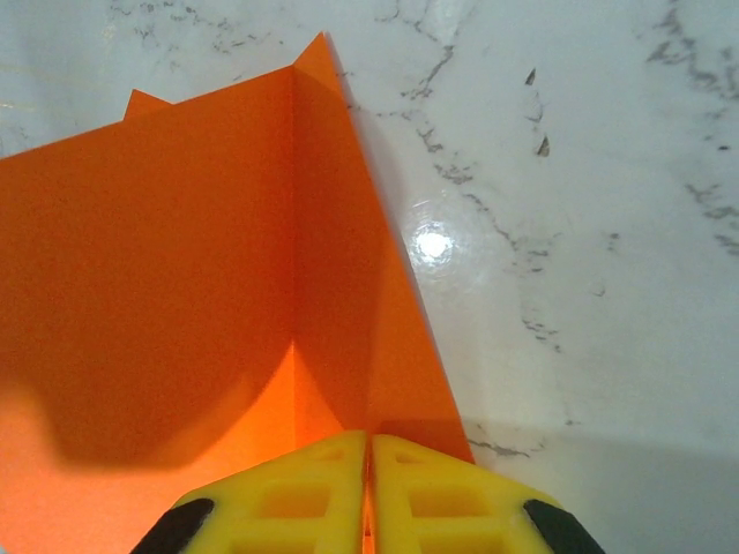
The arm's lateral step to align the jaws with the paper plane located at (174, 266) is 3.5 cm left.
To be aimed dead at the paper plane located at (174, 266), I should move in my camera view up.
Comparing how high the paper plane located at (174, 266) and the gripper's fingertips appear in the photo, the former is higher.
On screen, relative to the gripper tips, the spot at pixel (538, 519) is lower.
